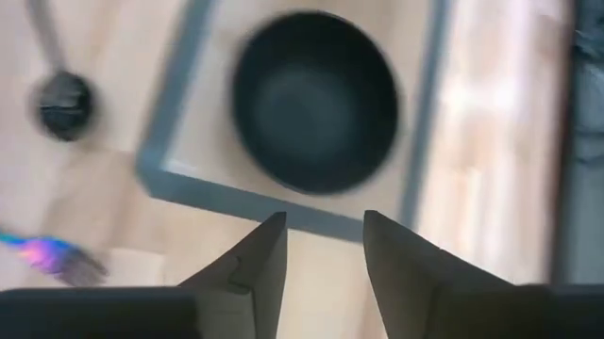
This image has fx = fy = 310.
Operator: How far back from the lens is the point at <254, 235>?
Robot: 8.2 centimeters
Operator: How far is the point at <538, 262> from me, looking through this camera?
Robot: 40.8 centimeters
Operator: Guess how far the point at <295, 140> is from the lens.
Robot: 29.6 centimeters
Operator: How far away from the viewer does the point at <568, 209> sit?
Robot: 41.7 centimeters
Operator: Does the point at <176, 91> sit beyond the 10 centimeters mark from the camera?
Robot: yes
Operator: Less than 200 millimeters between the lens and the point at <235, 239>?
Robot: no
